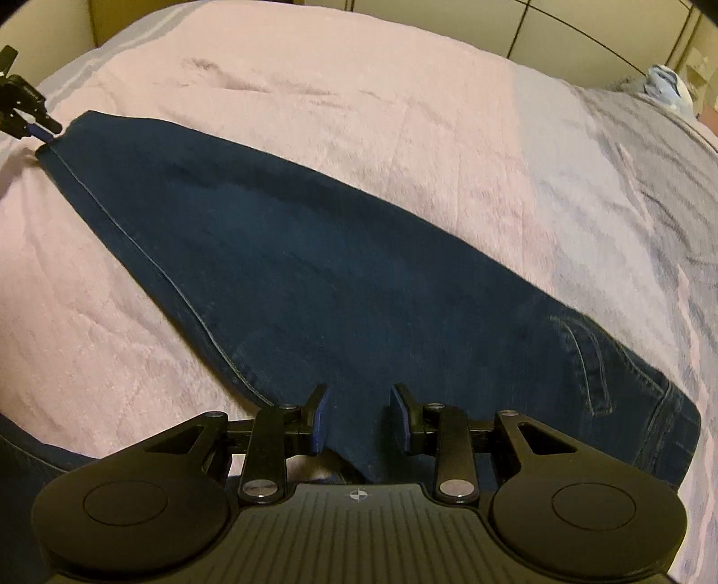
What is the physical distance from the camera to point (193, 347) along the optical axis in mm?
210

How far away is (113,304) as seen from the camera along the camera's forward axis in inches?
8.68

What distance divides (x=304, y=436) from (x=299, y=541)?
0.046 meters

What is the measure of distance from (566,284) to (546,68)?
174.6 cm

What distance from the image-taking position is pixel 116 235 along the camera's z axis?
0.805ft

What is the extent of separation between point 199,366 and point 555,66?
199.6cm

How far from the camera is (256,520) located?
1.93 inches

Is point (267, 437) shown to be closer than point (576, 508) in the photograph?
No

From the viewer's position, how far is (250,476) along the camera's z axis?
6.2cm

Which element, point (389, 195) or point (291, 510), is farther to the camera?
point (389, 195)

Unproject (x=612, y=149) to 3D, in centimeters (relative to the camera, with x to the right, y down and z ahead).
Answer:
(51.0, -30.4, 46.4)

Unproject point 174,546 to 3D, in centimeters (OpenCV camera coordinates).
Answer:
(-2.8, 3.9, 3.7)

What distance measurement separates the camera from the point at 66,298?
219 mm

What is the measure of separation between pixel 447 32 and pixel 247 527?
194.6 cm

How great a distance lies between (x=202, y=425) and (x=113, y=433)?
16.5cm

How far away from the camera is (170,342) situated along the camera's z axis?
0.211 metres

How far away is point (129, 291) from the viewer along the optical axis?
0.743 feet

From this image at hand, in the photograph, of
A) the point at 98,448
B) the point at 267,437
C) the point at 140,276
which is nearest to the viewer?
the point at 267,437

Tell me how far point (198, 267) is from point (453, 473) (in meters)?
0.224

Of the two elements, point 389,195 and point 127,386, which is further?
point 389,195

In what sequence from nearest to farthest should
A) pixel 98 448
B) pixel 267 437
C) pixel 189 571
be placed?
pixel 189 571
pixel 267 437
pixel 98 448

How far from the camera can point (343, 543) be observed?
0.147 ft

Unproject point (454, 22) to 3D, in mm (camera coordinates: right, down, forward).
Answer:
(512, -1429, 1209)
